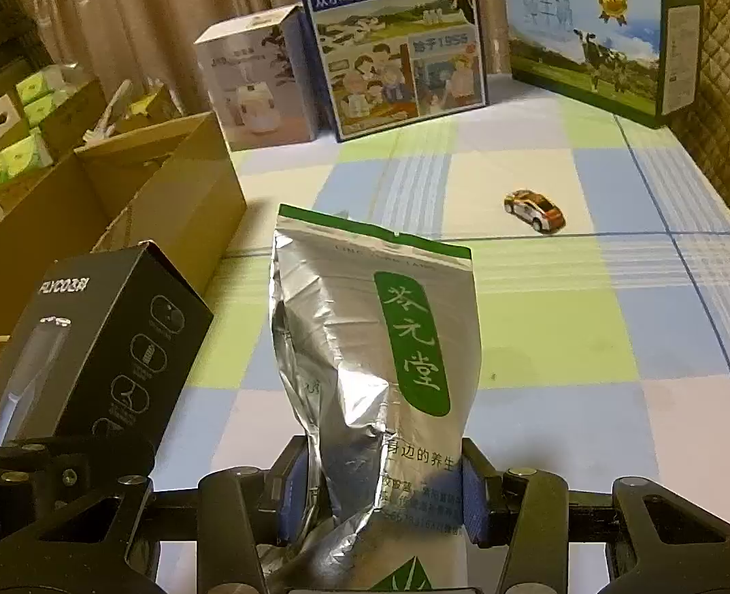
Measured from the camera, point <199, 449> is 343mm away.
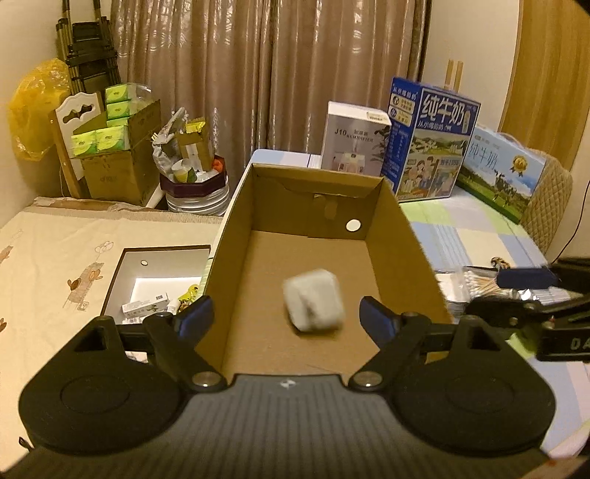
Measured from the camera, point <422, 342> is 79mm away.
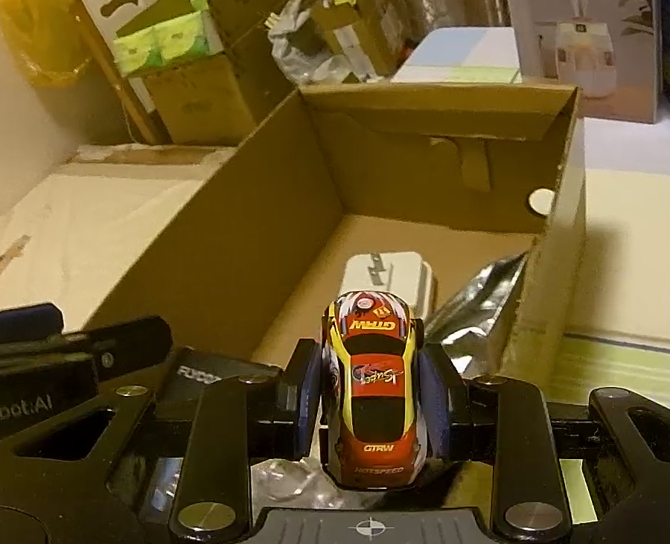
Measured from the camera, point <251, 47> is 1139mm away.
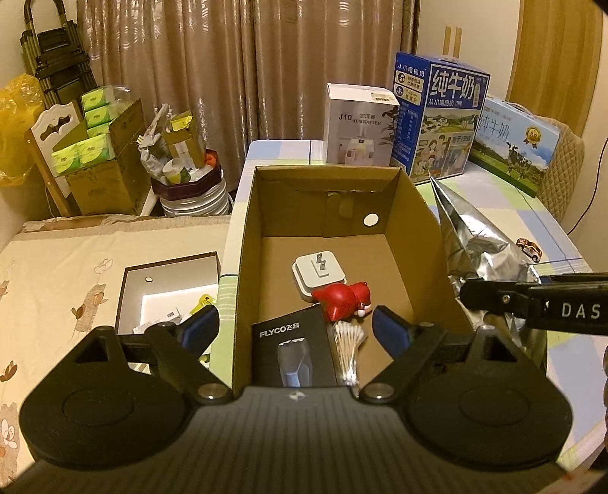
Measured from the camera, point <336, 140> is 523mm away.
